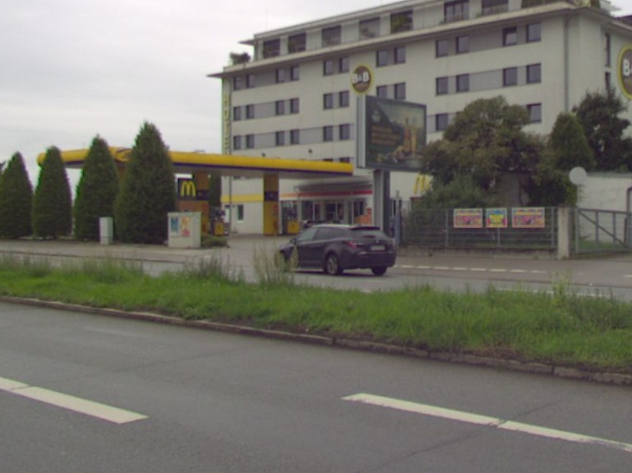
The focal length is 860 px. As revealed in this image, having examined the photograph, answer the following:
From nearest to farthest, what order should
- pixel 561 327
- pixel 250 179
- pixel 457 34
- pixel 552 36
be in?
pixel 561 327
pixel 552 36
pixel 457 34
pixel 250 179

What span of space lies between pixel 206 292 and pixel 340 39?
206 ft

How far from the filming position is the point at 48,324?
1221 centimetres

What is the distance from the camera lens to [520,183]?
34774 millimetres

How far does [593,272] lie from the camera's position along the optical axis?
23.8 metres

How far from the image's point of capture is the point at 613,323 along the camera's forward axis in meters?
8.49

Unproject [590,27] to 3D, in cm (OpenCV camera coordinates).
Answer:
(1883, -1394, 5718)

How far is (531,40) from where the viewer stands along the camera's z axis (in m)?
58.8

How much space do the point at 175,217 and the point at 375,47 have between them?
3149cm

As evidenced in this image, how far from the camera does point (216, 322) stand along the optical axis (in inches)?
427

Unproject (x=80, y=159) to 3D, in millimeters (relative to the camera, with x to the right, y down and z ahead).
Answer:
(-14386, -4656, 54401)

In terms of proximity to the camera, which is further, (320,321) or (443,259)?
(443,259)

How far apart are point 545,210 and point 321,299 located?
24.4 metres

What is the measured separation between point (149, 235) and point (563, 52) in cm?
3009

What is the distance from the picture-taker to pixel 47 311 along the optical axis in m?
13.8

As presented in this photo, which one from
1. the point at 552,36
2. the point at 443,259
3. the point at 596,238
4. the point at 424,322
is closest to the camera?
the point at 424,322

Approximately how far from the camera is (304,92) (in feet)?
245

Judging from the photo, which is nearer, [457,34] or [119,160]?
[119,160]

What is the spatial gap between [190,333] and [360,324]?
2448 millimetres

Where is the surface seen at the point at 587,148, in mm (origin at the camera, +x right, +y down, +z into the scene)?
(13395, -4189, 41415)

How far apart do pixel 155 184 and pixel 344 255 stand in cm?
2325

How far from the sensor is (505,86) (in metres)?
60.0

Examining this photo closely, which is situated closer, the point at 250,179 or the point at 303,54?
the point at 250,179
